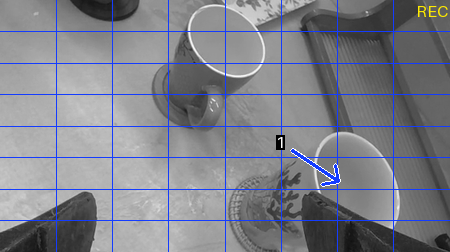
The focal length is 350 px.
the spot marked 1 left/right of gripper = right
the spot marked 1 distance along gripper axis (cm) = 11.6
